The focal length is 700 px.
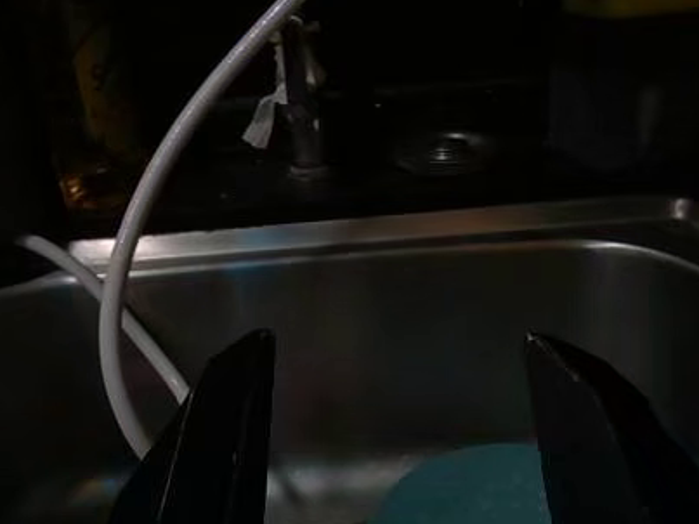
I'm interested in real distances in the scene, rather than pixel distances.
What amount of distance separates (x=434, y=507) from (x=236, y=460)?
17.41 inches

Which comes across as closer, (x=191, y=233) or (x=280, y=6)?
(x=280, y=6)

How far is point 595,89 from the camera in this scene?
47.1 centimetres

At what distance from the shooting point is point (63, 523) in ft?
1.641

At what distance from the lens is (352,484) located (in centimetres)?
51.8

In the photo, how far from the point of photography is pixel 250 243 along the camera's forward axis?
0.476 m

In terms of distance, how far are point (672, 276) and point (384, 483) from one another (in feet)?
0.803

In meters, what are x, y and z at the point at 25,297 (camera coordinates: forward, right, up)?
(0.468, -0.216, -0.023)

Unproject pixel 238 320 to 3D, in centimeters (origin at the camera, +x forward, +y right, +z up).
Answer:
(48.3, -7.6, -3.9)

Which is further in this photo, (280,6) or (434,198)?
(434,198)

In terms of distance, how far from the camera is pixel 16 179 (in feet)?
1.495

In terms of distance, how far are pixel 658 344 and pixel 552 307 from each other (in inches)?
2.70

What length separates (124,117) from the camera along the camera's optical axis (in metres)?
0.489

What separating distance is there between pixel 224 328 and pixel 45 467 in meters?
0.165

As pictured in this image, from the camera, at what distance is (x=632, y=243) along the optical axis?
45.3cm

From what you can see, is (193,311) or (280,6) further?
(193,311)

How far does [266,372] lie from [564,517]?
0.044 meters

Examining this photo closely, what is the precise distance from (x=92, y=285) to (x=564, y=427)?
1.375 ft

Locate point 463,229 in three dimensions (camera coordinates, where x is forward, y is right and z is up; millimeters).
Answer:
(475, 77, 22)

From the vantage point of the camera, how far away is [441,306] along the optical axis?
1.579ft

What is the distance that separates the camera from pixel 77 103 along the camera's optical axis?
0.459m
